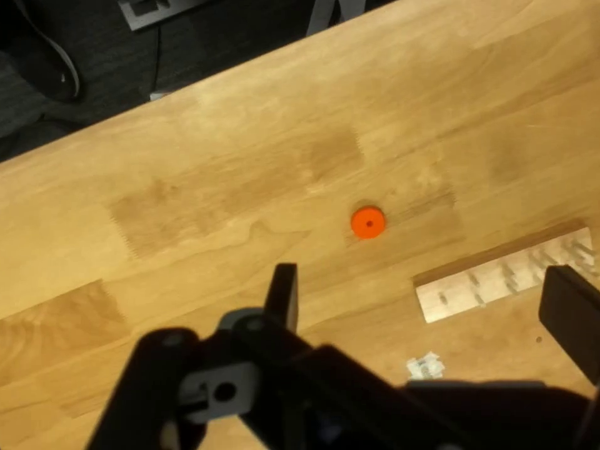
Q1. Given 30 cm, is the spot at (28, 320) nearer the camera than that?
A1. nope

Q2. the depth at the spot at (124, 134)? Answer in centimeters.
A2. 47.2 cm

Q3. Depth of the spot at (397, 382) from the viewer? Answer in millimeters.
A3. 588 mm

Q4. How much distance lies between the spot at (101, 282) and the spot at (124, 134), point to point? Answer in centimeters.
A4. 16.9 cm

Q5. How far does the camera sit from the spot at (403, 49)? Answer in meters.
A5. 0.451 m

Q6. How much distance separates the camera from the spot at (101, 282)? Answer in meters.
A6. 0.526 m

